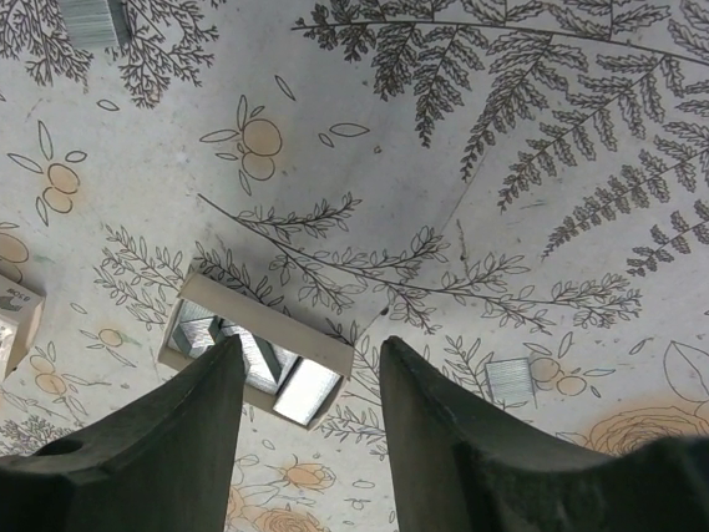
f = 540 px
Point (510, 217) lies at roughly 13.9 centimeters from the camera.
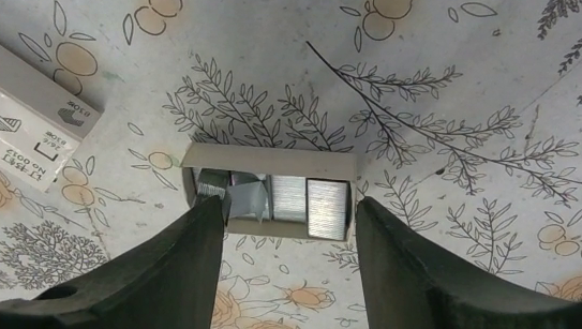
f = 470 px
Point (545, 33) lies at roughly 12.0 centimeters from the camera.
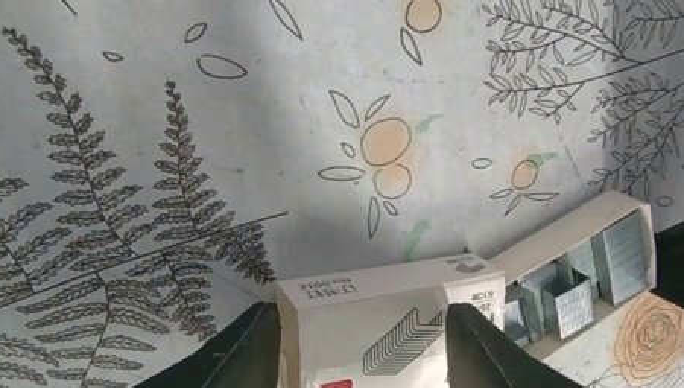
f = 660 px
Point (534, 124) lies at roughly 16.7 centimeters from the camera.
